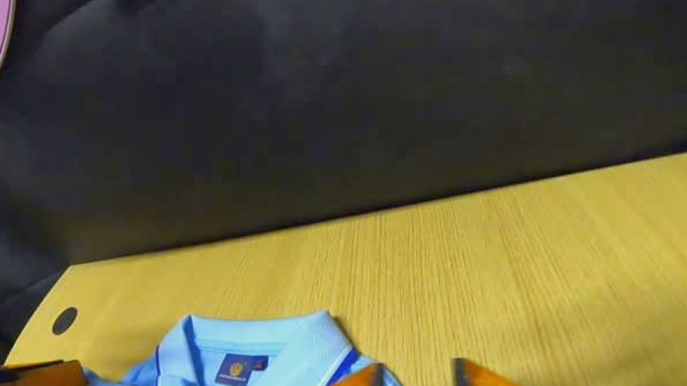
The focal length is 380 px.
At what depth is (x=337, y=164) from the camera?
324 mm

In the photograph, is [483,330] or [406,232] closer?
[483,330]

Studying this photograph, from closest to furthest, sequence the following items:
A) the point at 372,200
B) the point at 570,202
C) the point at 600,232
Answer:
1. the point at 600,232
2. the point at 570,202
3. the point at 372,200

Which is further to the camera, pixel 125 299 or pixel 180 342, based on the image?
pixel 125 299

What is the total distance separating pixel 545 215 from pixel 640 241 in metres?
0.087

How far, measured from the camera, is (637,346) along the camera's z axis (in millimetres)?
142

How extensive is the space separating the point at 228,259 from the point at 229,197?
0.234ft

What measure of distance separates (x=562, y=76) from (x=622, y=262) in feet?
0.583

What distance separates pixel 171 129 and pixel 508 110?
0.975 feet

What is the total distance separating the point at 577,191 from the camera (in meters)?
0.284

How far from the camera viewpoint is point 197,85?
0.284 m

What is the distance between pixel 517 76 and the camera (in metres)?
0.258

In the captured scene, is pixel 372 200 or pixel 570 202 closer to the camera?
pixel 570 202

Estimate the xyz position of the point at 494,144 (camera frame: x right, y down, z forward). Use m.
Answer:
(0.130, -0.050, 0.298)

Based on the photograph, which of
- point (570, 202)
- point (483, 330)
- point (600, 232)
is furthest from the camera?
point (570, 202)

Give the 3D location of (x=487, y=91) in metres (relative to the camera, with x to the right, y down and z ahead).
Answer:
(0.112, -0.095, 0.269)

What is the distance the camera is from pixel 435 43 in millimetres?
251

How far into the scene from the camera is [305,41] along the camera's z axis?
25.9 centimetres

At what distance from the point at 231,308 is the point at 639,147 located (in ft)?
1.402

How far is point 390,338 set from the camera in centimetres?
22.0

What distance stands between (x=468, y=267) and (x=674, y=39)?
31.3 centimetres

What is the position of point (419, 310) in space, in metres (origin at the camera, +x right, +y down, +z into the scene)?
(0.050, 0.091, 0.233)

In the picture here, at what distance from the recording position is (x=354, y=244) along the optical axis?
32.2cm
